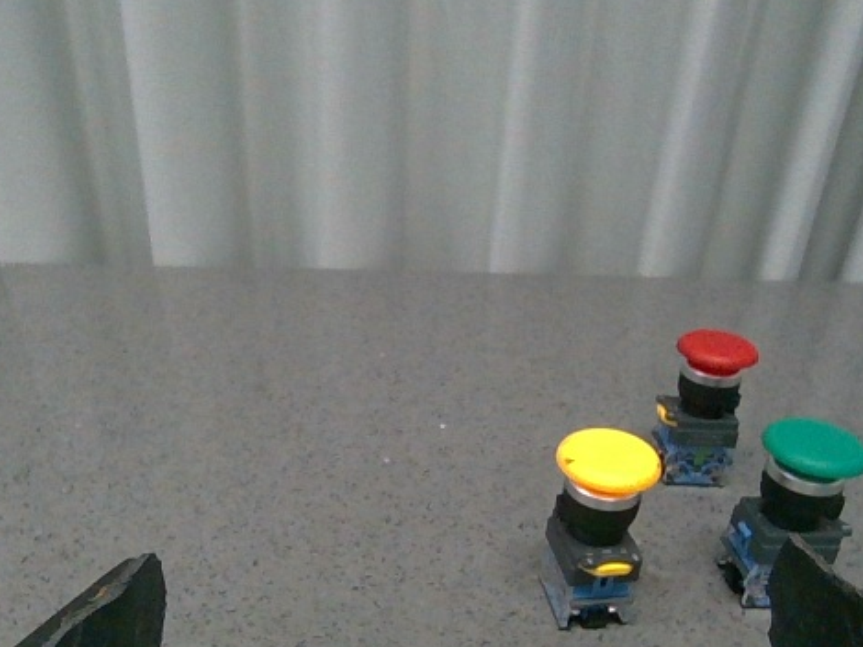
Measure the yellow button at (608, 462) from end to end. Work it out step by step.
Physical size ≈ 3.9 cm
Endpoints: (557, 462), (660, 462)
Size in the image = 660 - 557 = 103 px
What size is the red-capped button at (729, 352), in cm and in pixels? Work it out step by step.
Physical size ≈ 3.6 cm
Endpoints: (680, 352), (757, 352)
Size in the image = 757 - 680 = 77 px
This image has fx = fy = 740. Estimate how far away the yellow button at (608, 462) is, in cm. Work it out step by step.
Distance = focal length × physical size / size in the image = 740 × 3.9 / 103 = 28.0 cm
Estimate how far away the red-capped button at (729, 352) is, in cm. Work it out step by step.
Distance = focal length × physical size / size in the image = 740 × 3.6 / 77 = 34.6 cm
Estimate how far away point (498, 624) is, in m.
0.299
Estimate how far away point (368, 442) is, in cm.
42.1
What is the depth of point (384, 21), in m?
0.603
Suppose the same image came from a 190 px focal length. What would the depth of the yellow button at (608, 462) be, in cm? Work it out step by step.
Distance = focal length × physical size / size in the image = 190 × 3.9 / 103 = 7.2 cm
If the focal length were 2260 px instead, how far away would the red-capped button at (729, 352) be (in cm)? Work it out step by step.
Distance = focal length × physical size / size in the image = 2260 × 3.6 / 77 = 105.7 cm
